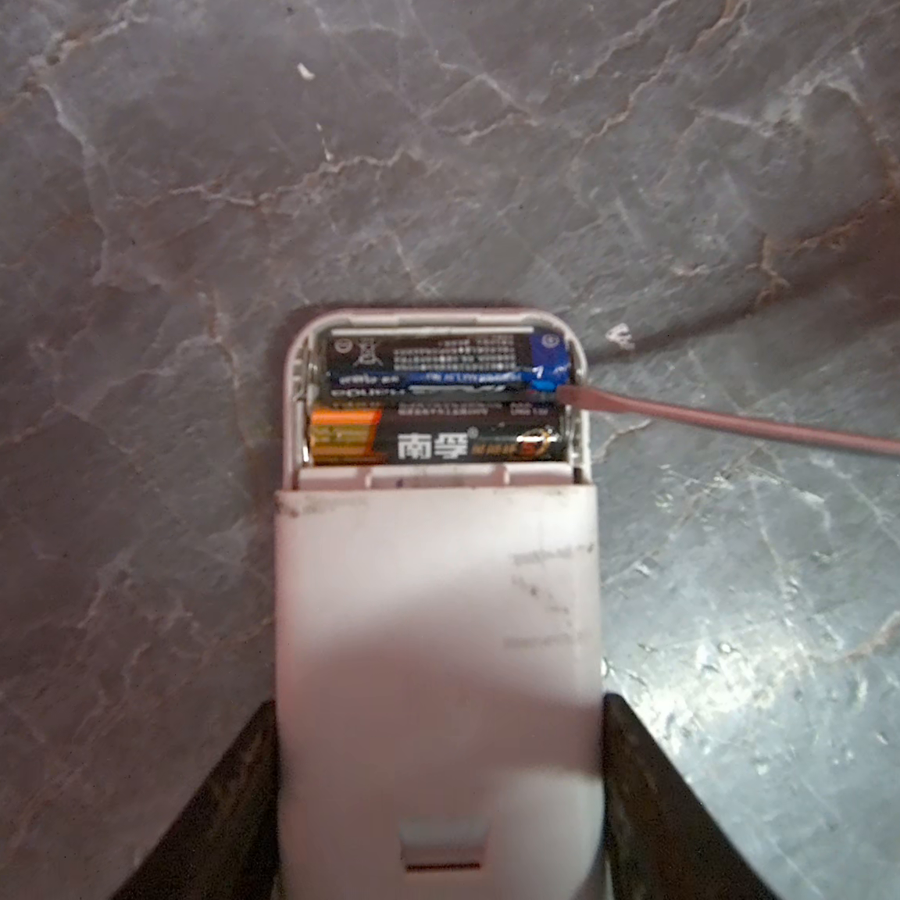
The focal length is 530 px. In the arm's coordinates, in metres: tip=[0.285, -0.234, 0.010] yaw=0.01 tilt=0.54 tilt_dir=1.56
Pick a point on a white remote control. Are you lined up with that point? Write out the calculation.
White remote control: at (437, 596)
Spot straight below the gripper: (434, 733)
Error right in the image ≈ 0.001 m
Error up in the image ≈ 0.025 m
Image right, in the arm's axes = (cos(yaw), sin(yaw)) = (cos(0.01), sin(0.01)) = (1.000, 0.010)
Image up, in the arm's axes = (-sin(yaw), cos(yaw)) = (-0.010, 1.000)
Move = error right × image right + error up × image up = 0.001 × (1.000, 0.010) + 0.025 × (-0.010, 1.000) = (0.001, 0.025) m
Target = tip + move = (0.285, -0.234) + (0.001, 0.025) = (0.286, -0.209) m
Length of the move = √(0.001² + 0.025²) = 0.025 m
Lined up (within 0.02 m)? 0.025 ≥ 0.02, so no
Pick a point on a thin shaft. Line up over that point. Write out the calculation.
Thin shaft: at (871, 445)
Spot straight below the gripper: (434, 733)
Error right in the image ≈ 0.086 m
Error up in the image ≈ 0.048 m
Image right, in the arm's axes = (cos(yaw), sin(yaw)) = (cos(0.01), sin(0.01)) = (1.000, 0.010)
Image up, in the arm's axes = (-sin(yaw), cos(yaw)) = (-0.010, 1.000)
Move = error right × image right + error up × image up = 0.086 × (1.000, 0.010) + 0.048 × (-0.010, 1.000) = (0.086, 0.049) m
Target = tip + move = (0.285, -0.234) + (0.086, 0.049) = (0.371, -0.185) m
Length of the move = √(0.086² + 0.049²) = 0.099 m
Lined up already (within 0.02 m)? 0.099 ≥ 0.02, so no
